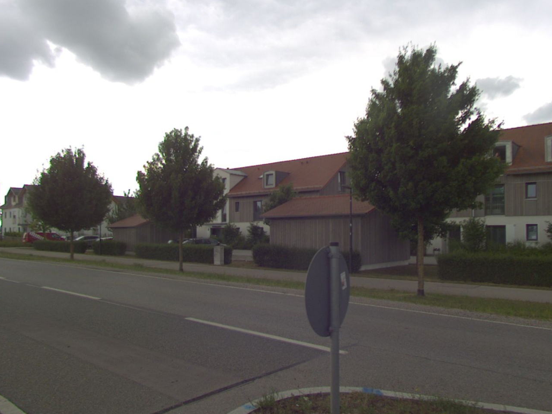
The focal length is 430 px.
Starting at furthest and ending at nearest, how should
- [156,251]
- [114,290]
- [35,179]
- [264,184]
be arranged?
[264,184] > [156,251] > [35,179] > [114,290]

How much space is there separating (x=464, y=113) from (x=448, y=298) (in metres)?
5.13

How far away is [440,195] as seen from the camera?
11.3m

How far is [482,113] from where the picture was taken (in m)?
11.9

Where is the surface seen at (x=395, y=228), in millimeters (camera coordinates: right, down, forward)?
(6260, 1098, 22736)

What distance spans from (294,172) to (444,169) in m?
35.5

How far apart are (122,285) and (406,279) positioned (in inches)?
446

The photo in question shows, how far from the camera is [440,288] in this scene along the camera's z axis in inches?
577

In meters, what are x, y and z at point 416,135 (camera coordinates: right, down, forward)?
(3.67, -1.82, 11.46)

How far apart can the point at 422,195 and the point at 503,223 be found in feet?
77.7

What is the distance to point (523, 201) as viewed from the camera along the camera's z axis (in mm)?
30399

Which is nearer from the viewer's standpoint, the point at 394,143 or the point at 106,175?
the point at 394,143

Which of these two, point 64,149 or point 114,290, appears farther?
point 64,149

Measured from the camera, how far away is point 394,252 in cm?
2445

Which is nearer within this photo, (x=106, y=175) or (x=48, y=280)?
(x=48, y=280)

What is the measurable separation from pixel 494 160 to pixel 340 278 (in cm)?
820

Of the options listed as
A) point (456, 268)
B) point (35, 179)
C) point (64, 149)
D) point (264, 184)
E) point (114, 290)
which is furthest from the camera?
point (264, 184)

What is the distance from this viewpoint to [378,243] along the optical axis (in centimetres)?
2318

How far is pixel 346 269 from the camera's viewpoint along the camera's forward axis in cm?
2130

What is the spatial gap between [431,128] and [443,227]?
41.8 feet

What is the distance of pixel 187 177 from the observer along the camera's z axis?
63.5 feet

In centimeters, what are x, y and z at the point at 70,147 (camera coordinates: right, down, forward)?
(-1392, -393, 2899)

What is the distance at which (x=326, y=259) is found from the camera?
72.1 feet
